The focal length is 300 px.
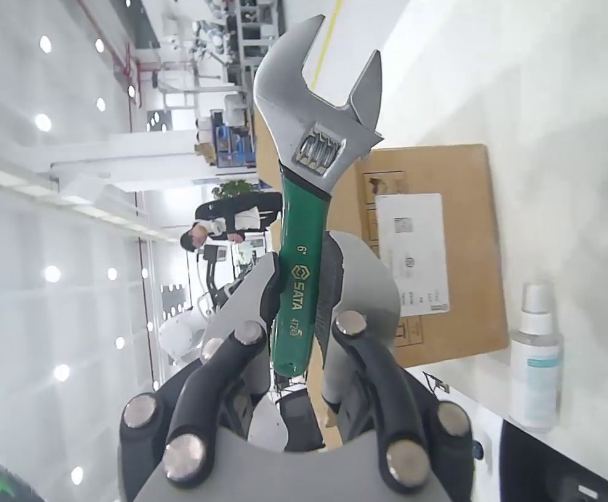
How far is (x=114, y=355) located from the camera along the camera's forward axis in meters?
6.066

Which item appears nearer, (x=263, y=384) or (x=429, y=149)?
(x=263, y=384)

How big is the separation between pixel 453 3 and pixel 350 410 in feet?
1.532

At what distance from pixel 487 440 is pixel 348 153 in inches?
36.73

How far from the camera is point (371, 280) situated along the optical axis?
0.099 meters

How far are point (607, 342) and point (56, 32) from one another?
295.53 inches

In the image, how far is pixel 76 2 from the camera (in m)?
5.003

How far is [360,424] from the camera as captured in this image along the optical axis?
0.073 meters

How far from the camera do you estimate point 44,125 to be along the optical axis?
455.5 cm

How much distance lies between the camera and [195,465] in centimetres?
5.3

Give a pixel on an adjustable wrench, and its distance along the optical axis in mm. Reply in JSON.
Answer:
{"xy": [314, 148], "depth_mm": 103}

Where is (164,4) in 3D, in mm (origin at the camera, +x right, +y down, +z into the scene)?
(-2565, -4531, 5220)

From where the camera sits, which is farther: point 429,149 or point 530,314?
point 429,149

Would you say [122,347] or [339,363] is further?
[122,347]

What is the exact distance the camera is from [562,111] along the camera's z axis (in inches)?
9.29

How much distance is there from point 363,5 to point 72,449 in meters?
6.984

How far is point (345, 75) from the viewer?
236.3 centimetres

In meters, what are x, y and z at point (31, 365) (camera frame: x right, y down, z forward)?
(-4.039, 1.694, 4.092)
